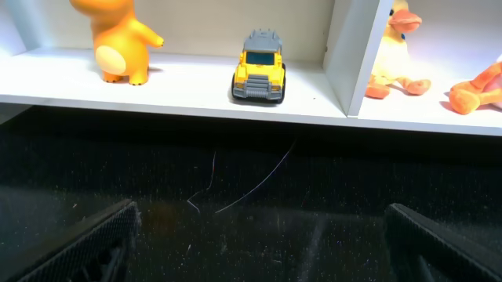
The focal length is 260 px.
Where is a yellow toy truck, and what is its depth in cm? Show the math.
Pixel: (260, 66)
Endpoints: (239, 62), (284, 68)
Size in pixels = √((284 - 239)² + (68 - 62)²) = 45 px
Real size ≈ 5.4 cm
Distance from the camera = focal length · real size / size in pixels = 260 · 5.4 / 45 = 31.2 cm
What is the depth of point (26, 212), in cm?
27.7
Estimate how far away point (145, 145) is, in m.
0.388
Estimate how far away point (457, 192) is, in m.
0.332
